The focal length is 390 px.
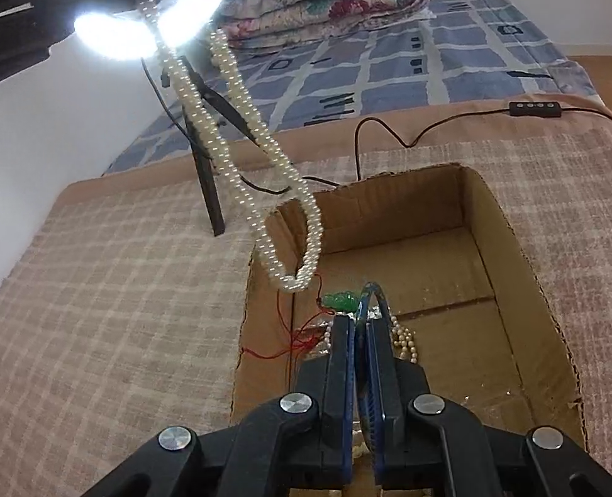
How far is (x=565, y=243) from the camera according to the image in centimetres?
25.9

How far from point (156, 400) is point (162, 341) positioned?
6.2cm

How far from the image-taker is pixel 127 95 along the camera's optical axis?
87.8 cm

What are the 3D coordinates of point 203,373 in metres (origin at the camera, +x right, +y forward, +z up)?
(-0.086, 0.301, -0.103)

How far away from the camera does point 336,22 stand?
3.142ft

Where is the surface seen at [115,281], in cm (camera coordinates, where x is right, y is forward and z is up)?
(-23.6, 43.6, -4.3)

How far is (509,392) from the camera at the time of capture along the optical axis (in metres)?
0.201

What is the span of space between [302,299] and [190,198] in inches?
10.96

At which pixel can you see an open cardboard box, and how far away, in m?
(497, 260), 0.240 m

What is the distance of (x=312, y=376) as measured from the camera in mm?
93

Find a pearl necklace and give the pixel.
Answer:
[266,141]

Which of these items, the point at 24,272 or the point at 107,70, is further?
the point at 107,70

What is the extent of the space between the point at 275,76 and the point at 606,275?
31.83 inches

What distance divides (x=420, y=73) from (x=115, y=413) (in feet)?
2.259

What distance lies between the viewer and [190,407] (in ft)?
0.914

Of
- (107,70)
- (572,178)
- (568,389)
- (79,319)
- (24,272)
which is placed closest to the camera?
(568,389)

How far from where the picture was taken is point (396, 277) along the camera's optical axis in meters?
0.296

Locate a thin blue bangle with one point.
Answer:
(364, 301)

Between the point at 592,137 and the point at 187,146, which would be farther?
the point at 187,146

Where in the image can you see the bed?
[110,317]

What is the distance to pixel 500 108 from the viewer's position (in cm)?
43.0
